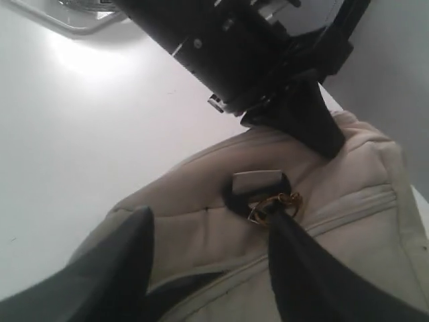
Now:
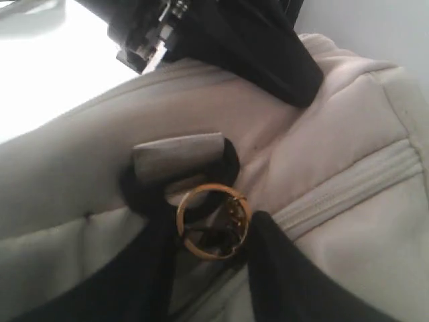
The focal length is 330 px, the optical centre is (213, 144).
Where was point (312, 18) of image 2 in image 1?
[366, 36]
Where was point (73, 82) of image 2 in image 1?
[156, 85]
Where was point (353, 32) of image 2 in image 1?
[402, 56]
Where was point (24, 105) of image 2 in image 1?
[121, 101]
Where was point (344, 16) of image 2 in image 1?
[396, 39]
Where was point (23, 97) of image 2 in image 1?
[120, 94]
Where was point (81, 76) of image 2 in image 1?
[162, 80]
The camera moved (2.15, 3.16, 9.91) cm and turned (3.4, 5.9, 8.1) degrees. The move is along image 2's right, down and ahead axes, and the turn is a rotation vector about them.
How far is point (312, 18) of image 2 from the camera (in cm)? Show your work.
Same point in image 1: (366, 36)
Lens distortion: small
Corrected for the turn = (366, 36) rotated by (-3.4, -5.9, -8.1) degrees = (310, 44)
Parallax in y = 44 - 18 = 26 px
Pixels from centre = 44 - 144 = -100 px
Depth = (focal length × move down - pixels from centre × move ahead) / parallax = (330 × 3.16 - (-100) × 9.91) / 26 = (1042.8 - (-991)) / 26 = 2033.8 / 26 = 78.2 cm
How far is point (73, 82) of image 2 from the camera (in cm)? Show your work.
Same point in image 1: (156, 85)
Lens distortion: small
Corrected for the turn = (156, 85) rotated by (-3.4, -5.9, -8.1) degrees = (114, 115)
Parallax in x = 114 - 73 = 41 px
Pixels from centre = 114 - 213 = -99 px
Depth = (focal length × move right - pixels from centre × move ahead) / parallax = (330 × 2.15 - (-99) × 9.91) / 41 = (709.5 - (-981.09)) / 41 = 1690.59 / 41 = 41.2 cm
